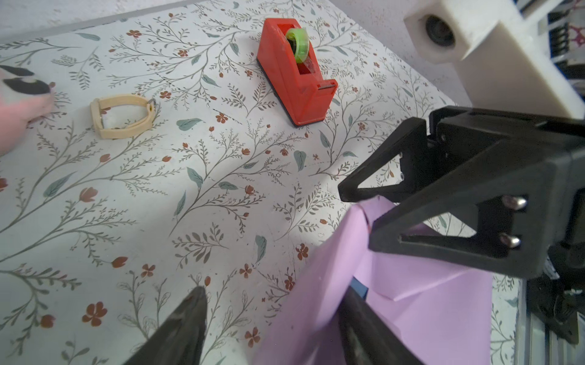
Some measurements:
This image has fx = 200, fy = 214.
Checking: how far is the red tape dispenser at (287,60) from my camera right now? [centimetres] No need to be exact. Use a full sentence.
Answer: Looking through the camera, the red tape dispenser at (287,60) is about 30 cm away.
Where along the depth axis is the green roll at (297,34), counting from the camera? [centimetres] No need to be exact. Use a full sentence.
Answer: In camera coordinates, the green roll at (297,34) has a depth of 29 cm.
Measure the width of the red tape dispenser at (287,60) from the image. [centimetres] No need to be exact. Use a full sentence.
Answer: For the red tape dispenser at (287,60), the width is 8 cm.
